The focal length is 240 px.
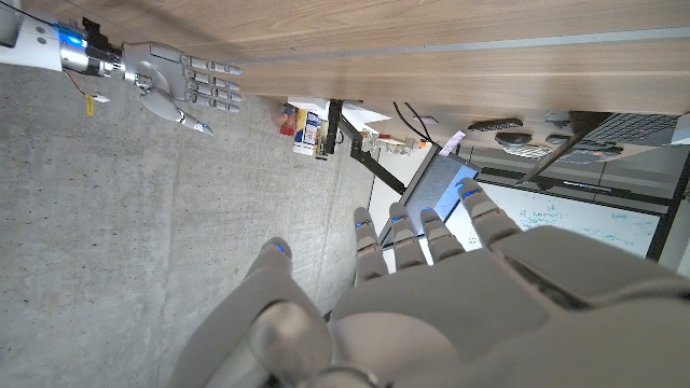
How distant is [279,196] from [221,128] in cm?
49.6

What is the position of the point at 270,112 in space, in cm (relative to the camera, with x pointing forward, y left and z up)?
(127.9, 40.8, 45.9)

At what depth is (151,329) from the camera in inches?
39.47

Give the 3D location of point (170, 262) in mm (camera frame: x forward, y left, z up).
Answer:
(1016, 746, -221)

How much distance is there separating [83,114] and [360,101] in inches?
33.64

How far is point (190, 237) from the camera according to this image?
3.489 ft

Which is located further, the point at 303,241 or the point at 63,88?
the point at 303,241

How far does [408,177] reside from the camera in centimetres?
237.9

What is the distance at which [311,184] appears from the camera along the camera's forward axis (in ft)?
5.573

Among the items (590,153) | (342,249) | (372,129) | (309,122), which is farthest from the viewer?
(342,249)

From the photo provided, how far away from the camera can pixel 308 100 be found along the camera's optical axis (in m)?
0.876

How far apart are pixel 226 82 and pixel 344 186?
1559 millimetres

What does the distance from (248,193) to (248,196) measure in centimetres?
1.6

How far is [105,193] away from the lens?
2.614 ft

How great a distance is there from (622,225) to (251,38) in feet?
7.120

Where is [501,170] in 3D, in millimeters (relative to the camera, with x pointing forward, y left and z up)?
(1826, -1189, 247)

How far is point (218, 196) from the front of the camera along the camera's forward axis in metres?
1.136

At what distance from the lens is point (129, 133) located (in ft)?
2.688

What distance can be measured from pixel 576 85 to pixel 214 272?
1.402 m

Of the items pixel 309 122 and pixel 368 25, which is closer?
pixel 368 25

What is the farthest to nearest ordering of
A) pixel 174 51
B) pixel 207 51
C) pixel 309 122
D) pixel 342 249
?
1. pixel 342 249
2. pixel 309 122
3. pixel 207 51
4. pixel 174 51

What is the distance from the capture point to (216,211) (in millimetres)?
1144

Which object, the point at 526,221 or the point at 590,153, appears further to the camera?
the point at 526,221
